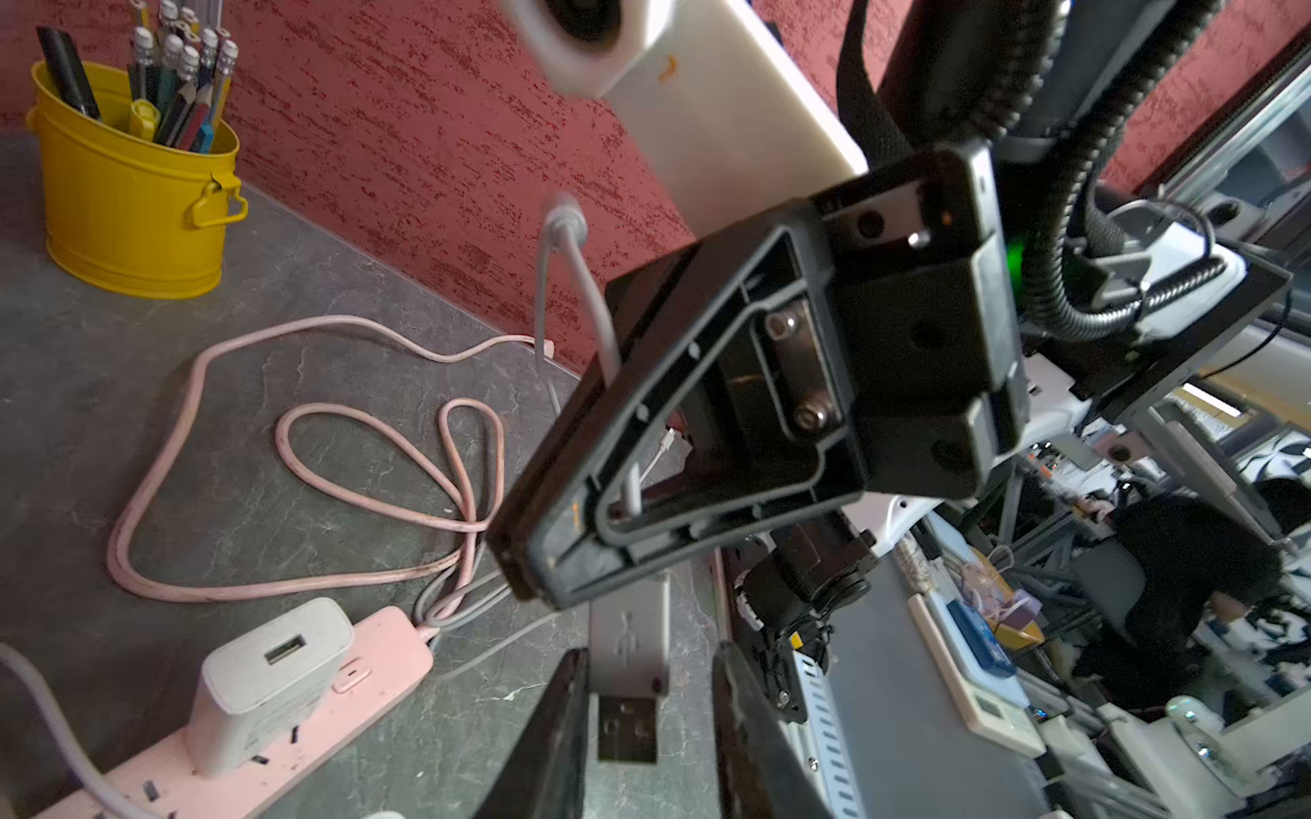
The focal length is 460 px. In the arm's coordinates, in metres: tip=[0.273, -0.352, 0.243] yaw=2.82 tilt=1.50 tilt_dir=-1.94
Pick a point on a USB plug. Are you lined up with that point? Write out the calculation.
USB plug: at (627, 635)
Where the gripper would land if lowered straight down: (650, 666)
Offset right in the picture ≈ -0.009 m
Offset up in the picture ≈ 0.000 m
Picture right, in the arm's axes = (cos(yaw), sin(yaw)) = (cos(2.82), sin(2.82)) = (-0.949, 0.316)
Picture up, in the arm's axes = (-sin(yaw), cos(yaw)) = (-0.316, -0.949)
Move = offset right × picture right + offset up × picture up = -0.009 × (-0.949, 0.316) + 0.000 × (-0.316, -0.949) = (0.009, -0.003) m
Goal = tip + move = (0.273, -0.352) + (0.009, -0.003) = (0.282, -0.355) m
Distance to move = √(0.009² + (-0.003)²) = 0.009 m
Lined up (within 0.02 m)? 0.009 < 0.02, so yes
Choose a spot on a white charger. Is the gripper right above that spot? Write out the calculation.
White charger: at (270, 674)
Where the gripper would land if lowered straight down: (650, 666)
Offset right in the picture ≈ -0.082 m
Offset up in the picture ≈ 0.044 m
Picture right, in the arm's axes = (cos(yaw), sin(yaw)) = (cos(2.82), sin(2.82)) = (-0.949, 0.316)
Picture up, in the arm's axes = (-sin(yaw), cos(yaw)) = (-0.316, -0.949)
Move = offset right × picture right + offset up × picture up = -0.082 × (-0.949, 0.316) + 0.044 × (-0.316, -0.949) = (0.064, -0.068) m
Goal = tip + move = (0.273, -0.352) + (0.064, -0.068) = (0.337, -0.420) m
Distance to move = √(0.064² + (-0.068)²) = 0.093 m
Lined up (within 0.02 m)? 0.093 ≥ 0.02, so no
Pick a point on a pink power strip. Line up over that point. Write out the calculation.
Pink power strip: at (386, 642)
Where the gripper would land if lowered straight down: (650, 666)
Offset right in the picture ≈ -0.049 m
Offset up in the picture ≈ 0.100 m
Picture right, in the arm's axes = (cos(yaw), sin(yaw)) = (cos(2.82), sin(2.82)) = (-0.949, 0.316)
Picture up, in the arm's axes = (-sin(yaw), cos(yaw)) = (-0.316, -0.949)
Move = offset right × picture right + offset up × picture up = -0.049 × (-0.949, 0.316) + 0.100 × (-0.316, -0.949) = (0.015, -0.110) m
Goal = tip + move = (0.273, -0.352) + (0.015, -0.110) = (0.288, -0.462) m
Distance to move = √(0.015² + (-0.110)²) = 0.111 m
Lined up to begin with (within 0.02 m)? 0.111 ≥ 0.02, so no
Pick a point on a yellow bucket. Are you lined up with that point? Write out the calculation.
Yellow bucket: at (134, 205)
Where the gripper would land if lowered straight down: (650, 666)
Offset right in the picture ≈ -0.316 m
Offset up in the picture ≈ 0.274 m
Picture right, in the arm's axes = (cos(yaw), sin(yaw)) = (cos(2.82), sin(2.82)) = (-0.949, 0.316)
Picture up, in the arm's axes = (-sin(yaw), cos(yaw)) = (-0.316, -0.949)
Move = offset right × picture right + offset up × picture up = -0.316 × (-0.949, 0.316) + 0.274 × (-0.316, -0.949) = (0.213, -0.360) m
Goal = tip + move = (0.273, -0.352) + (0.213, -0.360) = (0.486, -0.712) m
Distance to move = √(0.213² + (-0.360)²) = 0.418 m
Lined up (within 0.02 m)? 0.418 ≥ 0.02, so no
